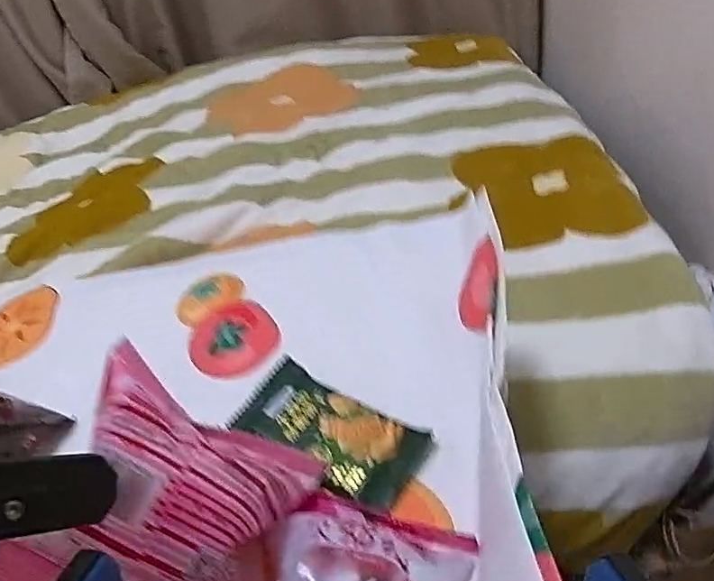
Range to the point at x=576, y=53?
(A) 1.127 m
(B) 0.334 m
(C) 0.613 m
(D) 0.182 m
(A) 1.127 m
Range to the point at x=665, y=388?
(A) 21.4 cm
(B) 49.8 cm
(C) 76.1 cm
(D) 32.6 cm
(B) 49.8 cm
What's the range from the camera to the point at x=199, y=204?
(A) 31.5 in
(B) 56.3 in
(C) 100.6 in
(A) 31.5 in
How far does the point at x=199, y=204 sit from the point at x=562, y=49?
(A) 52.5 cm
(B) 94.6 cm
(B) 94.6 cm
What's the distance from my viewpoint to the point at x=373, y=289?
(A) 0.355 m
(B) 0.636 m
(A) 0.355 m
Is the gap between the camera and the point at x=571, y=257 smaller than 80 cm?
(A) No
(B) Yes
(B) Yes
